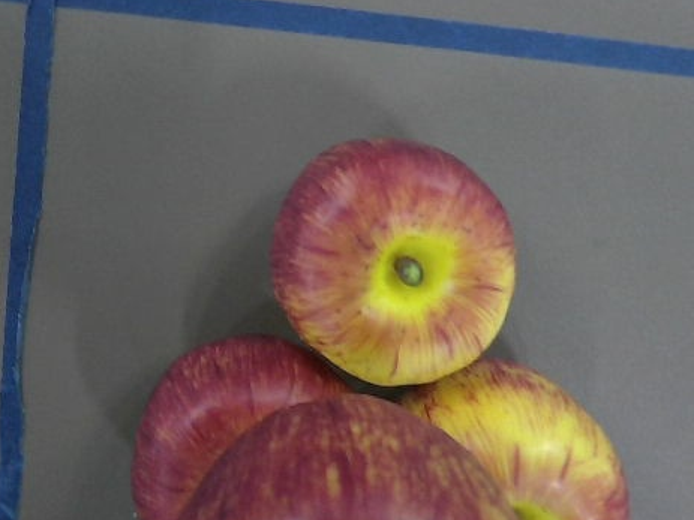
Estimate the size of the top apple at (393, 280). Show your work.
True size ≈ 6.3 cm
Opposite edges: (393, 140), (393, 384)
Size in pixels = 384 − 140 = 244 px
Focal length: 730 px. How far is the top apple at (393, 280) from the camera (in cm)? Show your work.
Depth = focal length × true size ÷ size in pixels = 730 × 6.3 ÷ 244 = 18.8 cm
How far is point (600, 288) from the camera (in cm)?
24.7
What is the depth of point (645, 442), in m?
0.252
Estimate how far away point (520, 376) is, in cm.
20.6
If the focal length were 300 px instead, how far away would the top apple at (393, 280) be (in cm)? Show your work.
Depth = focal length × true size ÷ size in pixels = 300 × 6.3 ÷ 244 = 7.7 cm
